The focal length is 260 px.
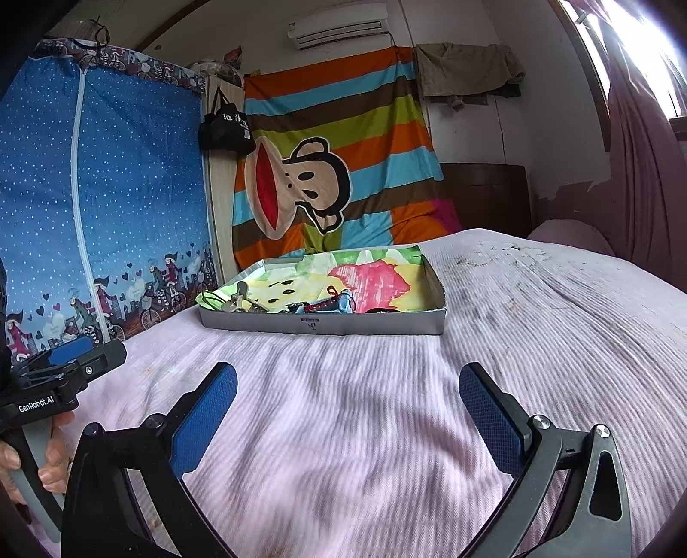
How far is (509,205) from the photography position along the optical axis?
4.722 feet

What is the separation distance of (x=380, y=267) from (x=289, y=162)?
4.399ft

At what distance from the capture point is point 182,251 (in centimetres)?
100.5

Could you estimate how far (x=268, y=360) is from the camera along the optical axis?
0.890 feet

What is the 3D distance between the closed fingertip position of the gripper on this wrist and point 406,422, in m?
0.091

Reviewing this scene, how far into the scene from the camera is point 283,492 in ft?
0.429

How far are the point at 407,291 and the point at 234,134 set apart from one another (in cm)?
132.5

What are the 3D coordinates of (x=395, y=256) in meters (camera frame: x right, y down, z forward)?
(0.099, -0.065, 0.510)

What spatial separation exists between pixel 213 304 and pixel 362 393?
0.922 ft

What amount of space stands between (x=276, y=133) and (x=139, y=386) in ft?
5.704

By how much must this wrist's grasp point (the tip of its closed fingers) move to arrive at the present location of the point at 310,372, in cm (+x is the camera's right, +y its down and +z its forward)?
(-3.6, 4.6, 12.2)

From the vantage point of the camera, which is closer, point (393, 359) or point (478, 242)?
point (393, 359)

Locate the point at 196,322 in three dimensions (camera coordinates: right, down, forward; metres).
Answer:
(-0.225, 0.050, 0.352)

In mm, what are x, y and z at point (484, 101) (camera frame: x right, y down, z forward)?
(973, -1310, 1302)

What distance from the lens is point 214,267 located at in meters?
1.314

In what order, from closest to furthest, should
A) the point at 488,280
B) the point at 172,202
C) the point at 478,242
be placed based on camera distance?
the point at 488,280 → the point at 478,242 → the point at 172,202

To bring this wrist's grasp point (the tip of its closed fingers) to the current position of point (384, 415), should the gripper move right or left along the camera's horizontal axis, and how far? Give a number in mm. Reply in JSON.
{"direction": "right", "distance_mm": 29}

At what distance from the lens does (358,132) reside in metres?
1.502

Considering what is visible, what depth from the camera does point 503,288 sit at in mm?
331

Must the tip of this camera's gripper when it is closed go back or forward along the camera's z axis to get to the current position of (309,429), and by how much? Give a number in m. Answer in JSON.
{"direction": "forward", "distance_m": 0.060}

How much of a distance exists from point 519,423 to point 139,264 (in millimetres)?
1105

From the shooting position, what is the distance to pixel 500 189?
1.432 m

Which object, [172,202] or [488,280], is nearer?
[488,280]

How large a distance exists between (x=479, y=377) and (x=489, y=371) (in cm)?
12.8

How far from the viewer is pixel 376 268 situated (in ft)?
1.635

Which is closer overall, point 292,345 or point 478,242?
point 292,345

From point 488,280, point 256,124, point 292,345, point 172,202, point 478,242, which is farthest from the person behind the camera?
point 256,124
